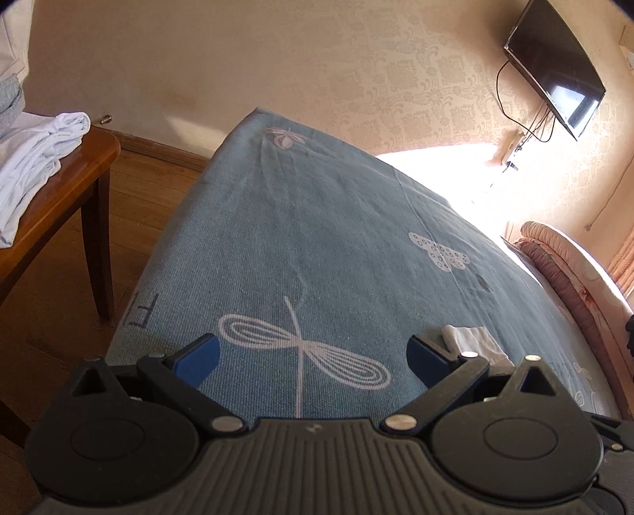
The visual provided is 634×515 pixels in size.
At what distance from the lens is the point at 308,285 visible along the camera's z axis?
239mm

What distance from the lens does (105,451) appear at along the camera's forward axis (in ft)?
0.136

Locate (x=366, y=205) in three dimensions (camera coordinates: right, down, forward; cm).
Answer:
(7.5, -8.7, 41.0)

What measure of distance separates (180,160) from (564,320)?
1.496 m

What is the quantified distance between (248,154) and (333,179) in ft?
0.429

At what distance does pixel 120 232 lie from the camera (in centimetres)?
78.2

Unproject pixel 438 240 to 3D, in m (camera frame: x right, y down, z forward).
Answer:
(0.200, -0.043, 0.444)

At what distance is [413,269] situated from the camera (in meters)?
0.335

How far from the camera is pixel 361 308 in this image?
0.801 feet

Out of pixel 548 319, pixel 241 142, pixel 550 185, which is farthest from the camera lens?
pixel 550 185

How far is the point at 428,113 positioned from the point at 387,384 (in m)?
1.245

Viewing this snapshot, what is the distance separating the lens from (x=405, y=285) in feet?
0.993

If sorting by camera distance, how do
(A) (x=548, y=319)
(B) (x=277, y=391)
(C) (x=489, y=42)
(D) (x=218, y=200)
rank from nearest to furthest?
(B) (x=277, y=391)
(D) (x=218, y=200)
(A) (x=548, y=319)
(C) (x=489, y=42)

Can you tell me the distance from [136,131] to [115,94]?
0.709 feet

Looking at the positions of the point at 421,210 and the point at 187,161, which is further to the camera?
the point at 187,161

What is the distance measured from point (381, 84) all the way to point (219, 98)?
2.133ft

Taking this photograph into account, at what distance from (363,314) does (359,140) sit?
1100 mm

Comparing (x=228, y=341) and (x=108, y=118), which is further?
(x=108, y=118)

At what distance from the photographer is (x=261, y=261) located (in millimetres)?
237

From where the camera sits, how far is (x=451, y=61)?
92.3 centimetres

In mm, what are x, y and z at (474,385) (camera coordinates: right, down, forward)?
(49, 36, 76)

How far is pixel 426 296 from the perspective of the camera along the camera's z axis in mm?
305

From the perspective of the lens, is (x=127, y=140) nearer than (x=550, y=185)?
Yes
